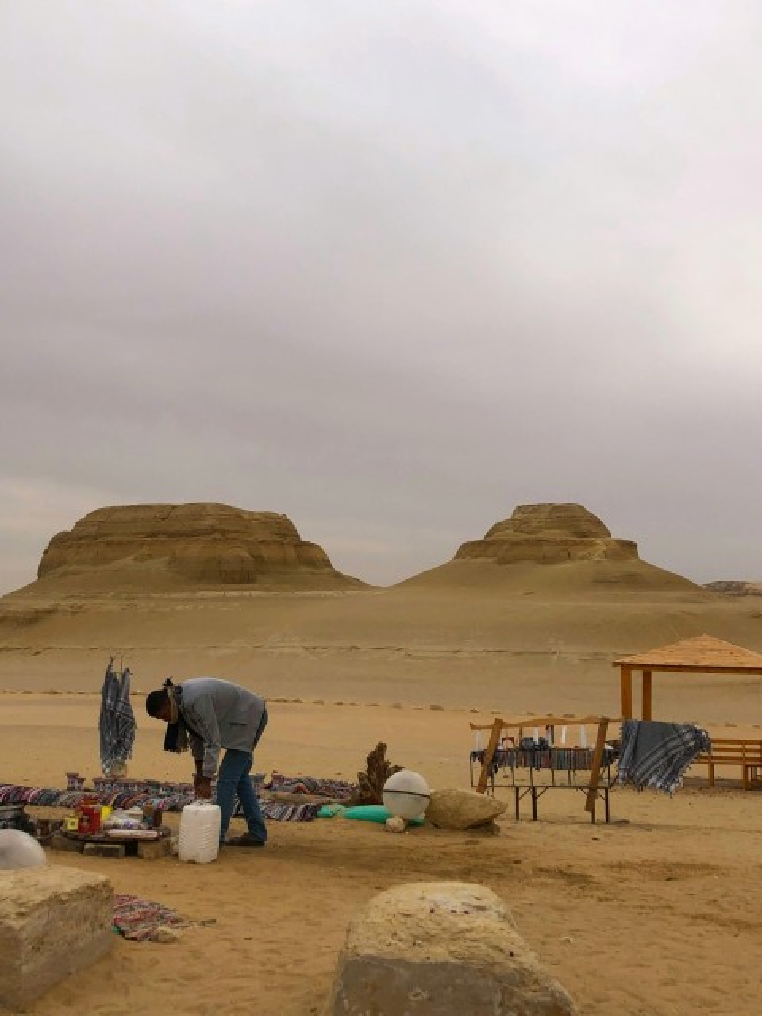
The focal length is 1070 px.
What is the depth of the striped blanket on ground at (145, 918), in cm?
582.8
